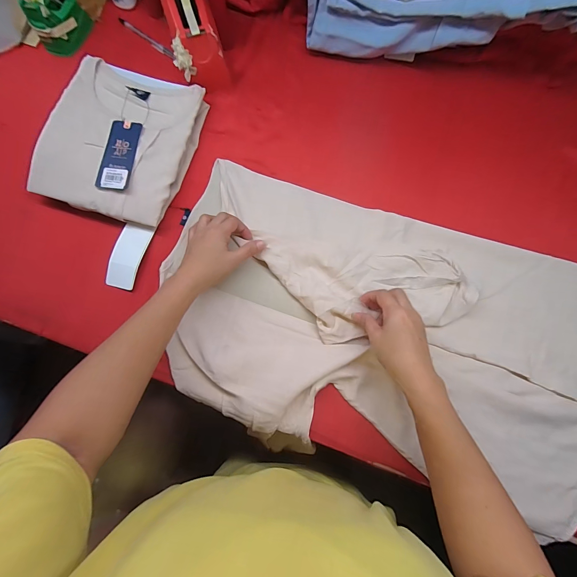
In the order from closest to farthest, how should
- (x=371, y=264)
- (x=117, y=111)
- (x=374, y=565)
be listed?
(x=374, y=565) < (x=371, y=264) < (x=117, y=111)

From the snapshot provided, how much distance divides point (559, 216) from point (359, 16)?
1.512 ft

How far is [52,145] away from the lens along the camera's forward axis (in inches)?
17.72

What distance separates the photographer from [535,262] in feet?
1.504

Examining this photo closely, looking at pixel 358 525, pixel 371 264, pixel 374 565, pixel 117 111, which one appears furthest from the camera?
pixel 117 111

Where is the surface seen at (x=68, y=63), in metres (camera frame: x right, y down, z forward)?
(-0.403, -0.413, 0.550)

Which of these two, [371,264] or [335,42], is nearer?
[371,264]

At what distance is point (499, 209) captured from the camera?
0.516 meters

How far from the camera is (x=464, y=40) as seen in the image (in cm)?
46.5

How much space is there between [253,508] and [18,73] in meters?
0.783

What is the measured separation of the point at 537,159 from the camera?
1.693 feet

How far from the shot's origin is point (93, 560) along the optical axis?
209mm

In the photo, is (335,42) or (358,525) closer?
(358,525)

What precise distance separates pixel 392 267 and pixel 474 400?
8.61 inches

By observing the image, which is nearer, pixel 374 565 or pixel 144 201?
pixel 374 565

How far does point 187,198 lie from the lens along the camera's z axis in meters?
0.486

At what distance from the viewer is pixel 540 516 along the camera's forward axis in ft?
1.280

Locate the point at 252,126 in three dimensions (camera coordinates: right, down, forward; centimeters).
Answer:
(-6.3, -28.3, 52.6)

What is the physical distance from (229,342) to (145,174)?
0.936 feet

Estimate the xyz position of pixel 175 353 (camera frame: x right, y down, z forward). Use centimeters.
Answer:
(-16.0, 9.2, 42.3)

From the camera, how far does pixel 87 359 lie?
1.024ft

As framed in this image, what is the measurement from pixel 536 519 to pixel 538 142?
22.65 inches

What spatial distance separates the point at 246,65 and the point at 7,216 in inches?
19.14
